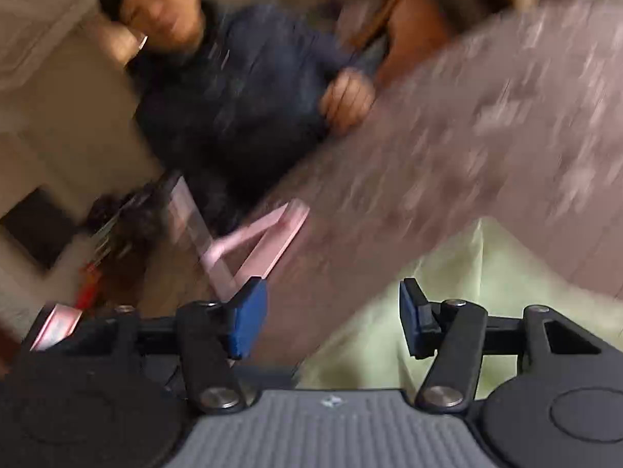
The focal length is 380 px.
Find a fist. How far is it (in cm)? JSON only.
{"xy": [345, 105], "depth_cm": 58.7}
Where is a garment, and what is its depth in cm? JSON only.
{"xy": [228, 115], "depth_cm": 71.4}
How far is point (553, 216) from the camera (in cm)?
23.3
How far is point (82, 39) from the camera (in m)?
4.172
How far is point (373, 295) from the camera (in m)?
0.298
